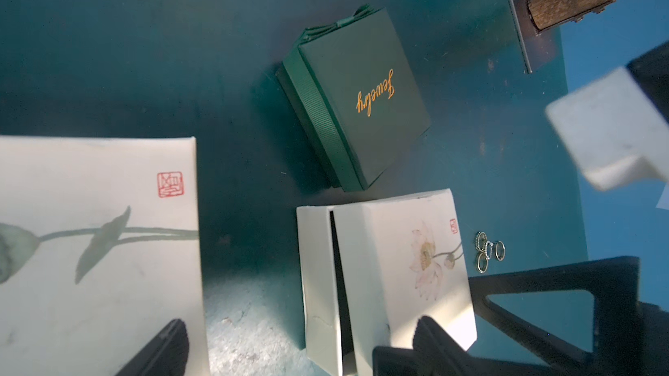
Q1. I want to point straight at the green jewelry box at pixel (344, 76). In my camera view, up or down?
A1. up

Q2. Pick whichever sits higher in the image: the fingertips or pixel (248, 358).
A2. the fingertips

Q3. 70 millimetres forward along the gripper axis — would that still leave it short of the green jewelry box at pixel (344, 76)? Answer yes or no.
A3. yes

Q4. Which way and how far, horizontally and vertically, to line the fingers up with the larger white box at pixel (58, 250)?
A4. left 74 millimetres, up 28 millimetres

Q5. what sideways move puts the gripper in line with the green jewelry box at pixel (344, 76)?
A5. right 24 millimetres

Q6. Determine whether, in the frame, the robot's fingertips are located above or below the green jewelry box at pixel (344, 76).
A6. below

